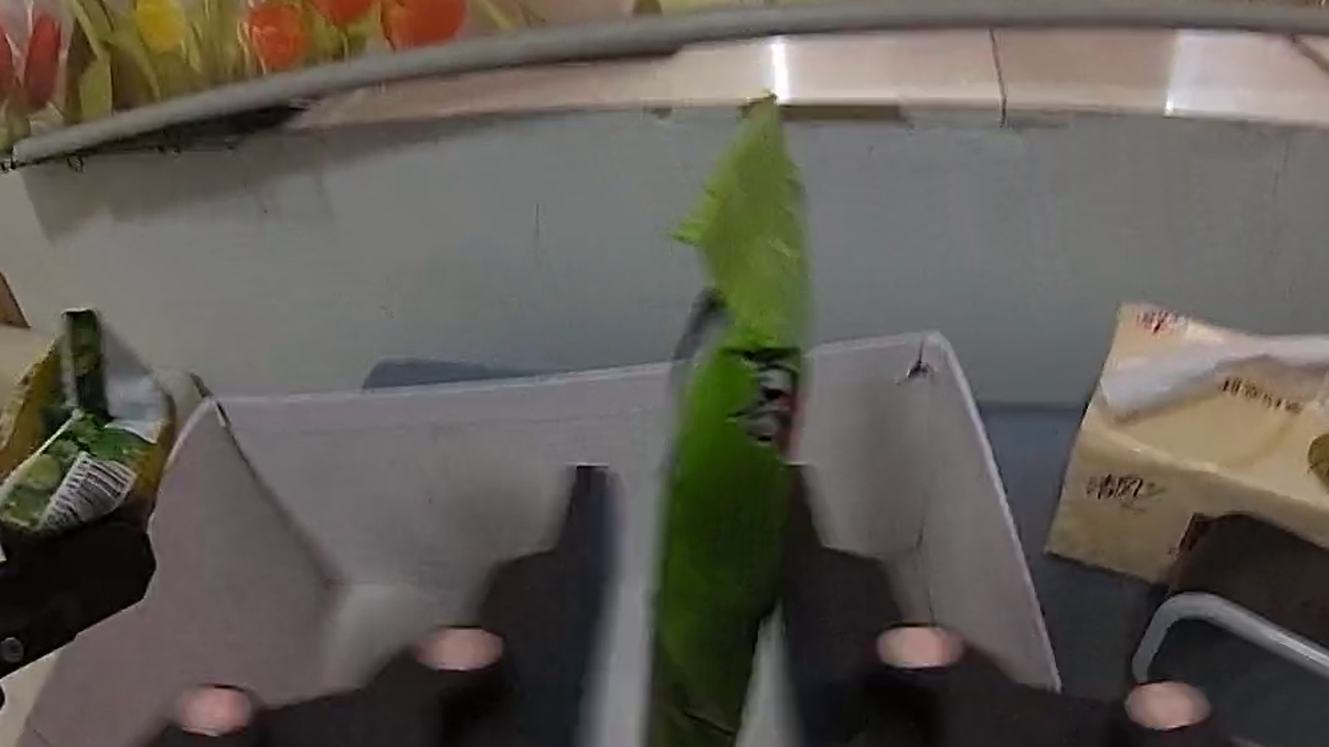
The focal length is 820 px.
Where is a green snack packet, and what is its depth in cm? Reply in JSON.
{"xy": [727, 489], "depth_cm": 8.6}
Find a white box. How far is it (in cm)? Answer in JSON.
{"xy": [320, 530], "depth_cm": 33.1}
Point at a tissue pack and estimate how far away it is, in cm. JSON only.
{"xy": [1200, 422], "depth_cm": 25.3}
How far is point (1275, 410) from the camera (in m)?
0.245
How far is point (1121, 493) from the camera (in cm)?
26.8
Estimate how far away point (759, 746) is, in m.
0.261
